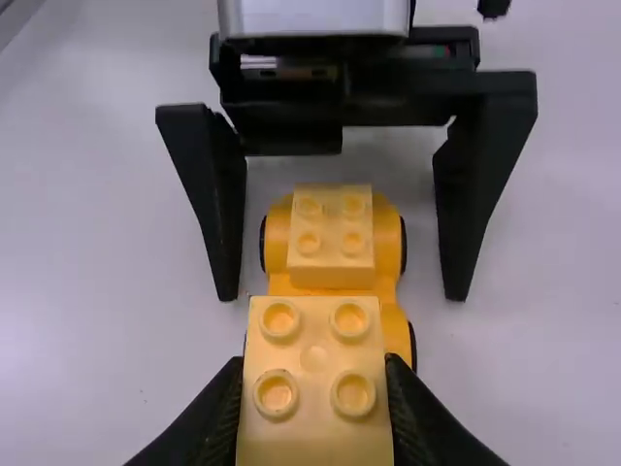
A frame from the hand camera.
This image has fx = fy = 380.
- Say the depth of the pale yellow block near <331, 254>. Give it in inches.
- 5.4 in
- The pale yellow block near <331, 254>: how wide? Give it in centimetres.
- 3.1 cm
